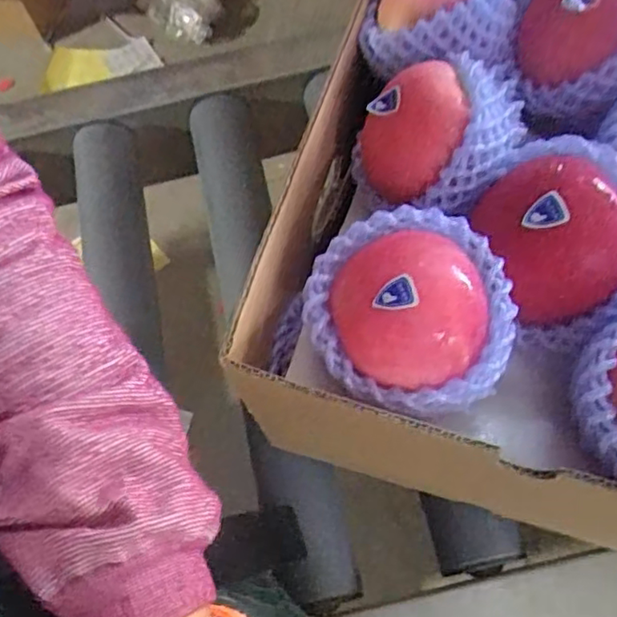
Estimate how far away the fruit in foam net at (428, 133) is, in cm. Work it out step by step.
Edges: (358, 133), (526, 133)
Actual size ≈ 9.5 cm
Apparent size = 526 - 358 = 168 px
Focal length ≈ 630 px
Depth = focal length · actual size / apparent size = 630 · 9.5 / 168 = 35.6 cm
